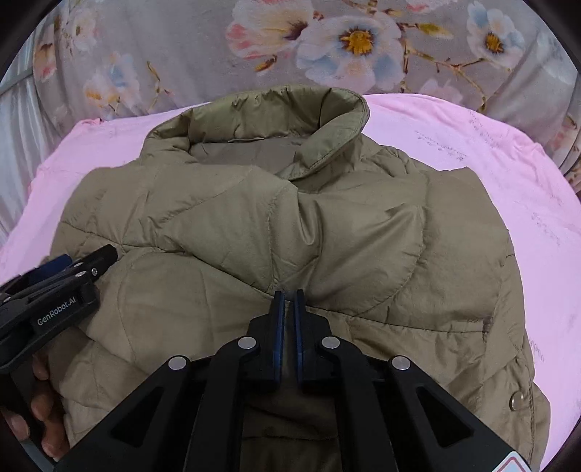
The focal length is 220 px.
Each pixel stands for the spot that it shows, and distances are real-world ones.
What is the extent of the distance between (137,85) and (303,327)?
0.651m

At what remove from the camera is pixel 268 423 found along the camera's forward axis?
6.7 centimetres

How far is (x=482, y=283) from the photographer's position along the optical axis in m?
0.085

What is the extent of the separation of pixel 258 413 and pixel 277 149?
229 mm

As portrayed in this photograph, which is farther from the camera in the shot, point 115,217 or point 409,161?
point 409,161

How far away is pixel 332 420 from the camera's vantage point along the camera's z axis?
0.064 meters

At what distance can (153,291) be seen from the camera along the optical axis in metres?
0.099

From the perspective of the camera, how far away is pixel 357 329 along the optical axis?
0.319 feet

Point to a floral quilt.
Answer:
(181, 47)

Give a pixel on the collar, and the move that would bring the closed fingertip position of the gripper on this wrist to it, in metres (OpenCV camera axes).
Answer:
[260, 112], offset (-0.039, -0.195, 0.108)

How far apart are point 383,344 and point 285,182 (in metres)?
0.099

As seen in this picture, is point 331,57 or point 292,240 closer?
point 292,240

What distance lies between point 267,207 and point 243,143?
0.169 meters

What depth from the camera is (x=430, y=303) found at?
89 mm

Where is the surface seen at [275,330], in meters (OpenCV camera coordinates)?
(-0.007, 0.033, 0.080)

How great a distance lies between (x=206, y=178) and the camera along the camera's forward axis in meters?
0.128

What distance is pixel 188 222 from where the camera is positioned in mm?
116

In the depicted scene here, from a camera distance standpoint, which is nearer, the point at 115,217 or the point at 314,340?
the point at 314,340

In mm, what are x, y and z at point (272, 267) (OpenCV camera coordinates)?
(-10, 12, 113)
